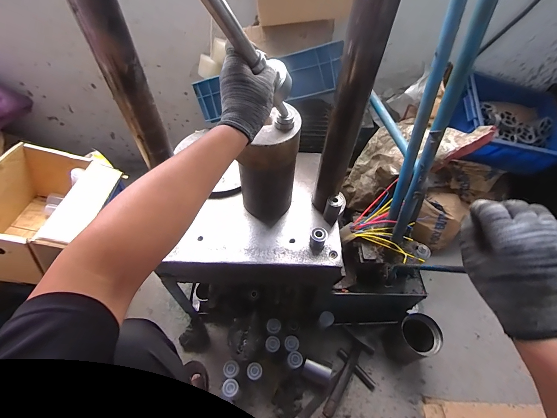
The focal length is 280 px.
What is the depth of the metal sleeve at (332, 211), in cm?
69.9
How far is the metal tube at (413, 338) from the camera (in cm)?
89.8
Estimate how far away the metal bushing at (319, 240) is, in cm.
67.3
